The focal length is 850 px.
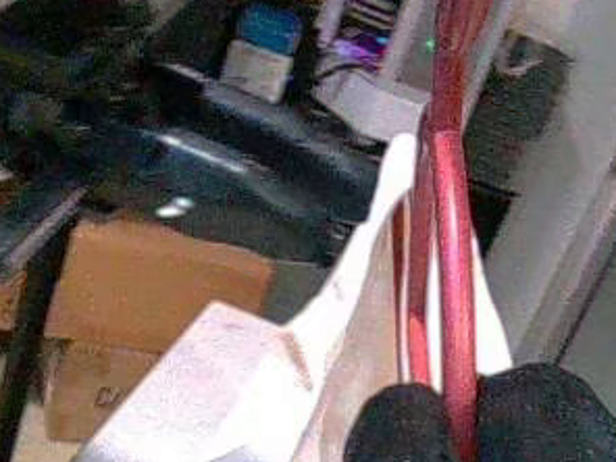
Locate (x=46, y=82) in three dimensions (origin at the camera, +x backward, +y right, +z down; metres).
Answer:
(-0.212, -0.062, -0.034)

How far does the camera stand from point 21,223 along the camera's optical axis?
204mm

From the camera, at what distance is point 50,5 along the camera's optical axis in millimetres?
228

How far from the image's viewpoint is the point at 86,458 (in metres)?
0.403

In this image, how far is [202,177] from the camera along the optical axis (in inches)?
8.13

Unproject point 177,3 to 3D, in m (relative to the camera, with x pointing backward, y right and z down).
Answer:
(-0.254, -0.037, -0.064)

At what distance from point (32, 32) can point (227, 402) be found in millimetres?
311

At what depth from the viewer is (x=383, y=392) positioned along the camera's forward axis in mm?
85

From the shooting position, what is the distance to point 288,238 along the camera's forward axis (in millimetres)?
206

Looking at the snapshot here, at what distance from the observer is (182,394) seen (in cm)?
48.7

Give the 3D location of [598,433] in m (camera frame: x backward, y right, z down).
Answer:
(-0.074, 0.027, 0.019)

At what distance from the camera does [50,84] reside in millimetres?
211

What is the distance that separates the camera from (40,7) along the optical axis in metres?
0.226
